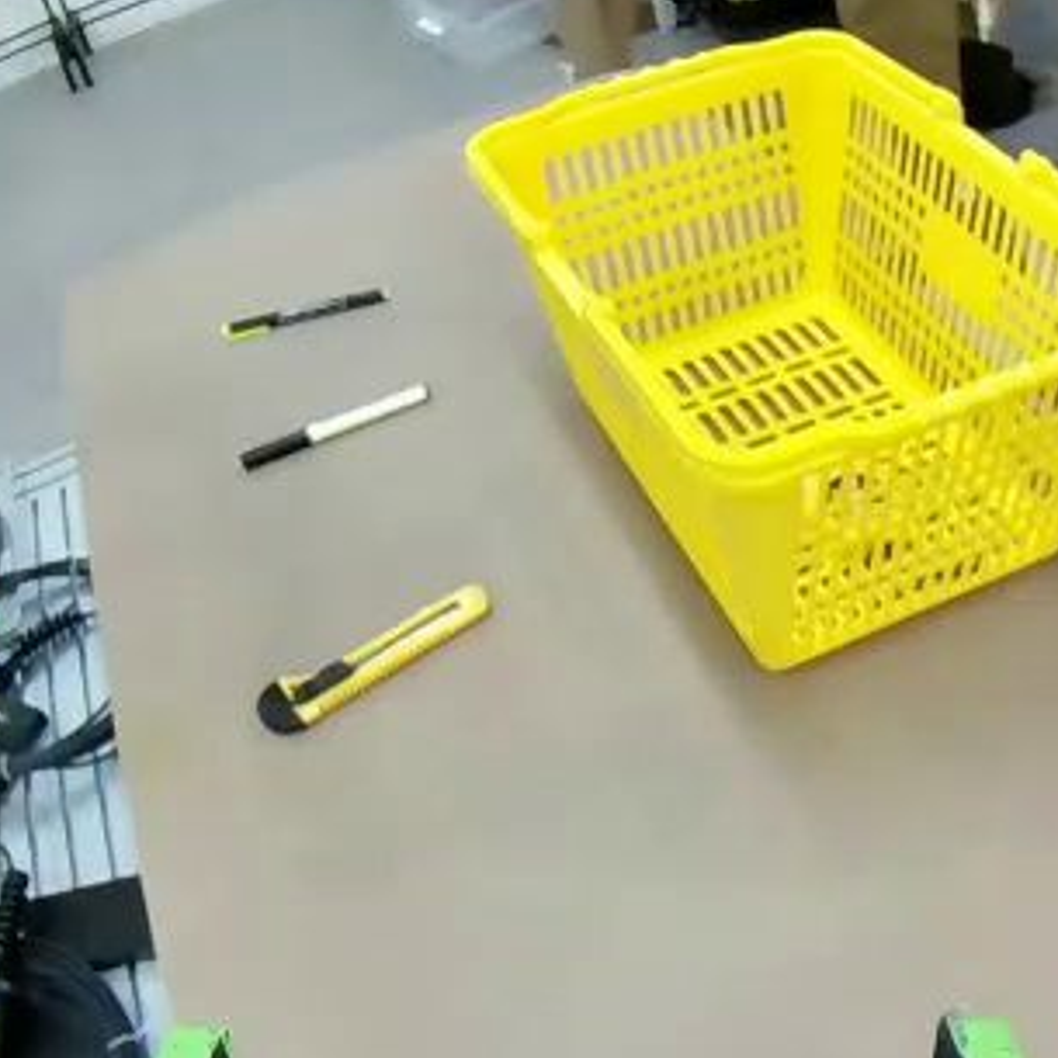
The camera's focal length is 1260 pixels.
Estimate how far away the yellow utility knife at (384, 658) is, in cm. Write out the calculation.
Actual span ≈ 14.3 cm
Edge pixels: (262, 720), (488, 607)
Apparent span = sqrt((488 - 262)^2 + (720 - 607)^2) = 253 px
Depth = focal length * actual span / apparent span = 1260 * 14.3 / 253 = 71.2 cm
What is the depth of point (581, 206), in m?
0.74
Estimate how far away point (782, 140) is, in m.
0.75
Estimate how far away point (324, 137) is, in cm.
305.0
